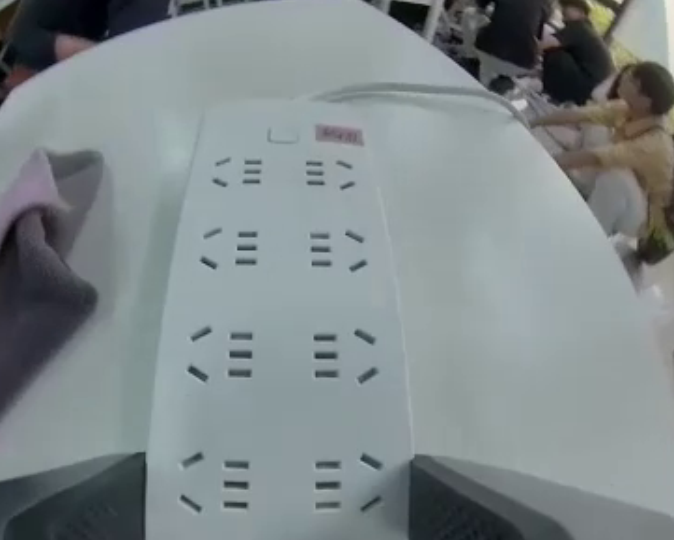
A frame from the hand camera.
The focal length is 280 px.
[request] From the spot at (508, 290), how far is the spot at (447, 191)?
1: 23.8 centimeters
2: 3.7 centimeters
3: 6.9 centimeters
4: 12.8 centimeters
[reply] 3: 6.9 centimeters
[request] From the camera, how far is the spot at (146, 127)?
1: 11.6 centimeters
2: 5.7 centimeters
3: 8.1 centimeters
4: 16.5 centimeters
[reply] 4: 16.5 centimeters
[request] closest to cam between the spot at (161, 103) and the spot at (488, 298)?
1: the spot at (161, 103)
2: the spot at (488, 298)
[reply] 2: the spot at (488, 298)
